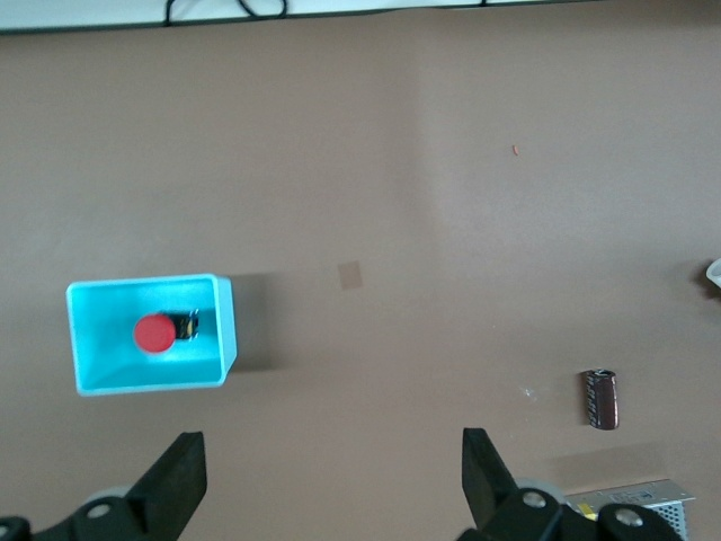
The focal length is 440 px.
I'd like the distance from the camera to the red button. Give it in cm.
The depth is 41.0 cm.
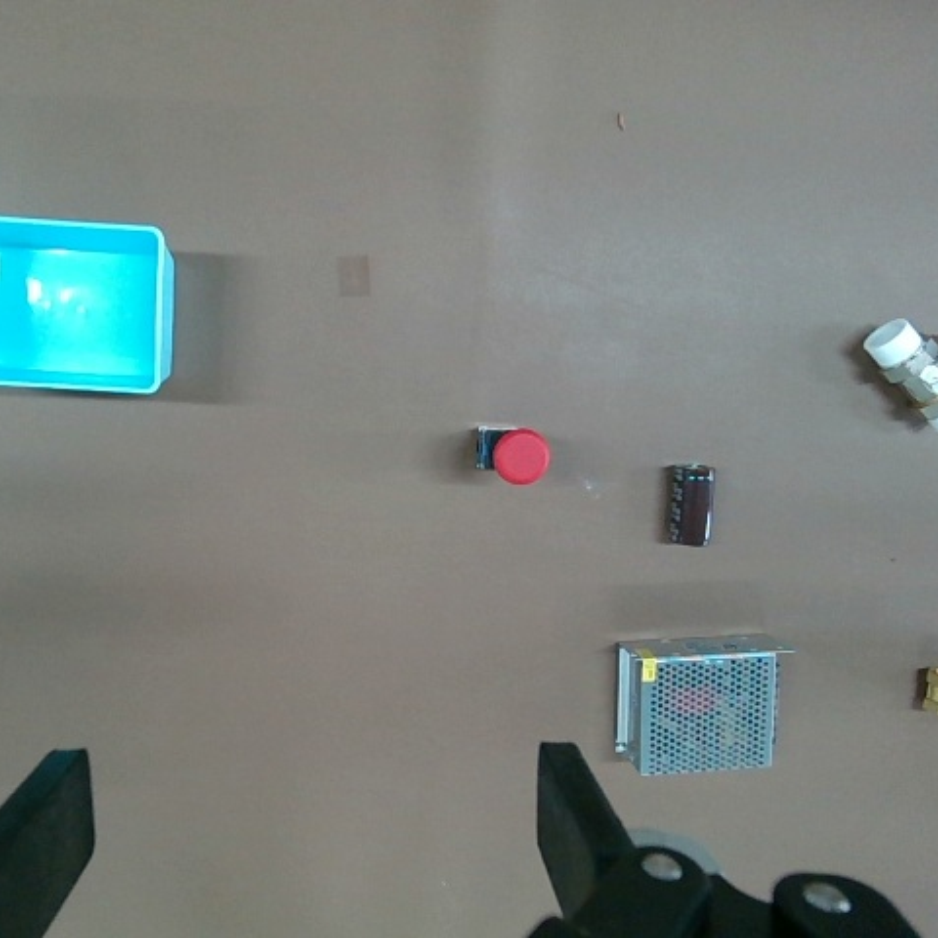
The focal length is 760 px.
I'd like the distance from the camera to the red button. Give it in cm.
The depth is 51.9 cm.
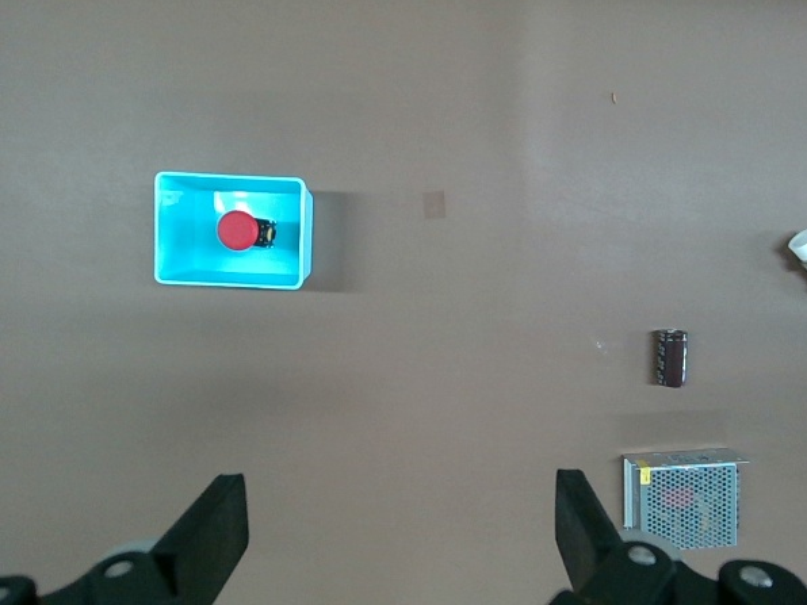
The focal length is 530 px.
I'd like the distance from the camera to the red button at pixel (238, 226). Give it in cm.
The depth is 49.8 cm.
